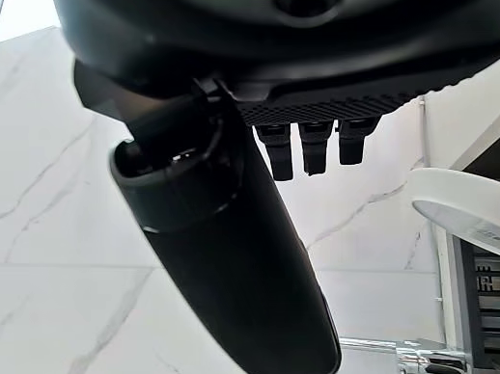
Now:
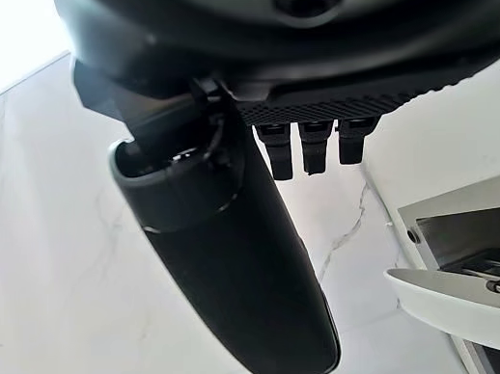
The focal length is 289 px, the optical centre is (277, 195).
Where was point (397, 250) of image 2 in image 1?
[425, 221]
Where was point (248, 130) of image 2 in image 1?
on the gripper
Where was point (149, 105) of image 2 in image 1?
on the gripper
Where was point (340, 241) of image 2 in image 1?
[377, 197]
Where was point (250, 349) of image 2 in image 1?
on the gripper
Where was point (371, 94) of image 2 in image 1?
on the gripper
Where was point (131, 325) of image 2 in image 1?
hidden
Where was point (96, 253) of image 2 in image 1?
hidden
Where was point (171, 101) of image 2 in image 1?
on the gripper
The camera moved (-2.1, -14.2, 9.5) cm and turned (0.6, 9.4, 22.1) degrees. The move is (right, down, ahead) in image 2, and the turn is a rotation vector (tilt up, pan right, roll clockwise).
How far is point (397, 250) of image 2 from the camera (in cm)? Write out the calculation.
Match in image 1: (425, 221)
Lens distortion: small
Without the rotation = (425, 221) rotated by (-0.6, -9.4, -22.1) degrees = (370, 177)
Disparity in y = 177 - 250 = -73 px
Pixels from centre = 177 - 195 = -18 px
Depth = (focal length * move down - pixels from centre * move ahead) / disparity = (289 * (-14.2) - (-18) * 9.5) / (-73) = (-4103.8 - (-171)) / (-73) = -3932.8 / (-73) = 53.9 cm
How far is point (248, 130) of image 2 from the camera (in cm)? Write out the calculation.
Match in image 1: it moves with the camera, so can't triangulate
Depth by eye ≈ 5.9 cm
